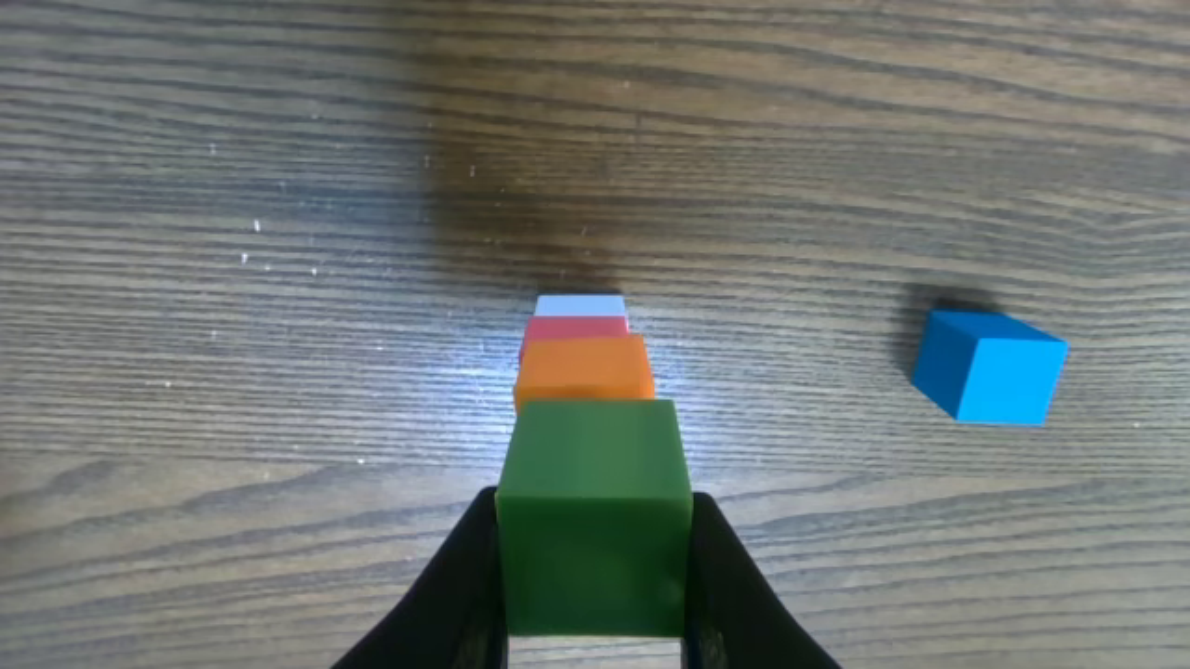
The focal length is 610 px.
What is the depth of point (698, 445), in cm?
20.3
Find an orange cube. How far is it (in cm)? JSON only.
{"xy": [571, 368], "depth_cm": 11.6}
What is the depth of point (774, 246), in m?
0.182
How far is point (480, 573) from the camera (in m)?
0.077
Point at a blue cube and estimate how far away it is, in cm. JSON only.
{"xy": [990, 359], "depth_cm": 16.7}
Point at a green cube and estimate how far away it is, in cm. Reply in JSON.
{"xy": [592, 495], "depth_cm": 8.2}
